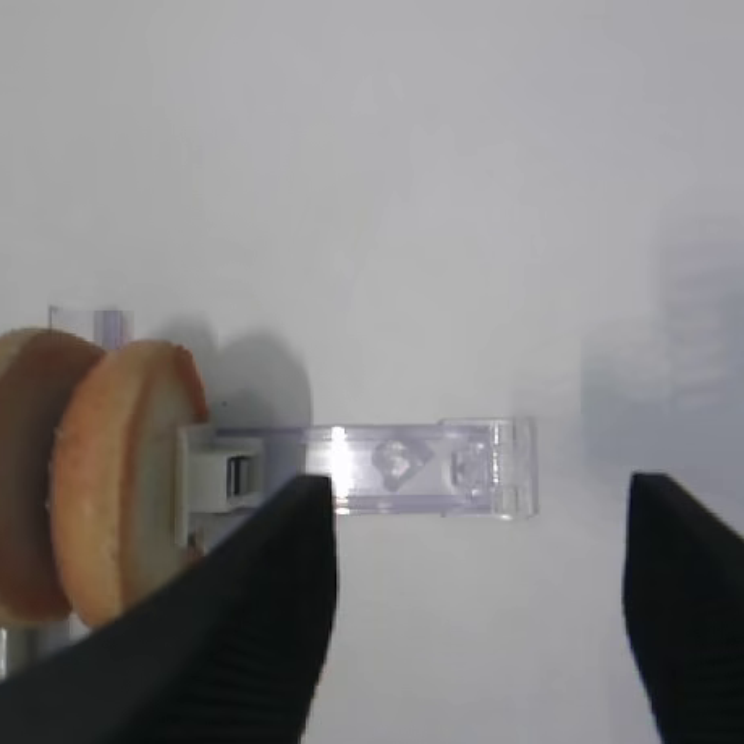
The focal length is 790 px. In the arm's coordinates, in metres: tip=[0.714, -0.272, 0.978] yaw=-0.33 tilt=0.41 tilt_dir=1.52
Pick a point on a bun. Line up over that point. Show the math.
Bun: at (115, 549)
Going straight down, the gripper lands at: (533, 435)
Offset right in the image ≈ -0.114 m
Offset up in the image ≈ -0.026 m
Image right, in the arm's axes = (cos(yaw), sin(yaw)) = (cos(-0.33), sin(-0.33)) = (0.946, -0.324)
Image up, in the arm's axes = (-sin(yaw), cos(yaw)) = (0.324, 0.946)
Move = offset right × image right + offset up × image up = -0.114 × (0.946, -0.324) + (-0.026) × (0.324, 0.946) = (-0.116, 0.012) m
Goal = tip + move = (0.714, -0.272) + (-0.116, 0.012) = (0.598, -0.260) m
Distance to move = √((-0.116)² + 0.012²) = 0.117 m
Already lined up (within 0.02 m)? 0.117 ≥ 0.02, so no
